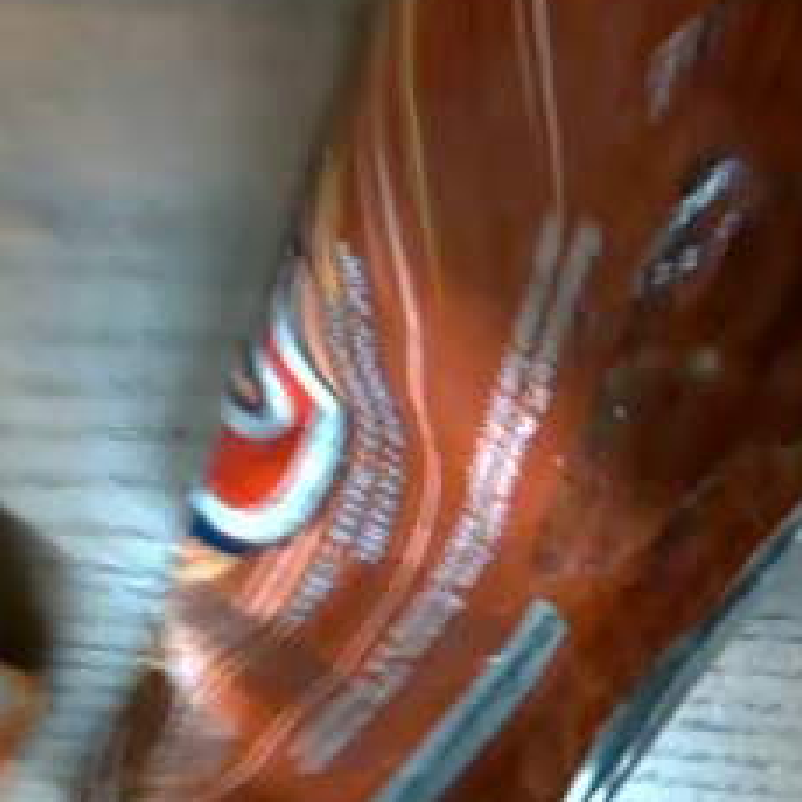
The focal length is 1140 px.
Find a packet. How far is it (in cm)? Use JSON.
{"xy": [544, 411], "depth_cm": 9.2}
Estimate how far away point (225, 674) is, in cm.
10.9
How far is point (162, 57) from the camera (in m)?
0.10
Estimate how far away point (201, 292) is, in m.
0.11
